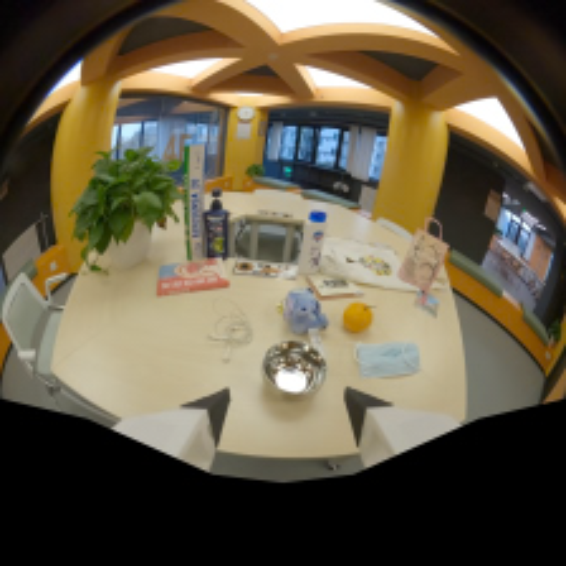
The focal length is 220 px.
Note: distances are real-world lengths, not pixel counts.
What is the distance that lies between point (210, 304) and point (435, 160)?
2.944m

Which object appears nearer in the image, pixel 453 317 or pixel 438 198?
pixel 453 317

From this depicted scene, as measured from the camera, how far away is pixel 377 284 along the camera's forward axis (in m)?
0.705

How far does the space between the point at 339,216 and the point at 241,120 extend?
4.204 meters

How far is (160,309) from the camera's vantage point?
493 millimetres

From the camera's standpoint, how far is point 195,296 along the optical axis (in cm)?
55.3

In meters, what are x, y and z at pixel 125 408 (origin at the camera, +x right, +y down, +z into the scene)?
(-0.282, 0.221, 0.266)

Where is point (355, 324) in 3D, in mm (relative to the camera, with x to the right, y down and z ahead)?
(166, 93, 487)

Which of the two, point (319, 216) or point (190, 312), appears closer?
point (190, 312)

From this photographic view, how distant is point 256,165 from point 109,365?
16.922 ft

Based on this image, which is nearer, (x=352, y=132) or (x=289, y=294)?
(x=289, y=294)

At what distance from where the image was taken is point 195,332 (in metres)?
0.454

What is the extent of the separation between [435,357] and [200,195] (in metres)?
0.803

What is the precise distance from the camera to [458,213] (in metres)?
2.025

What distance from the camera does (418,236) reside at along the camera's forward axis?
27.90 inches

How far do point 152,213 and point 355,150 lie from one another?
15.632ft

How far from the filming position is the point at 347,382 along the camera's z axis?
0.391 metres

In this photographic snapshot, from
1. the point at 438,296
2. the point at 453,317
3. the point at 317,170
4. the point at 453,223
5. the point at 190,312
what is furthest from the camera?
the point at 317,170

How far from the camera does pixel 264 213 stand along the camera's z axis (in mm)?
1214

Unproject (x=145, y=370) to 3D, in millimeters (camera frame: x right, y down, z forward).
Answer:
(-270, 168, 347)

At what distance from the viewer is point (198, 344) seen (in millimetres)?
427

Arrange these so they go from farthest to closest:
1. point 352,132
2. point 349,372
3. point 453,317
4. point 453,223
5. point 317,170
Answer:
point 317,170, point 352,132, point 453,223, point 453,317, point 349,372

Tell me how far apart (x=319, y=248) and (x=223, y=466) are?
1.047 meters
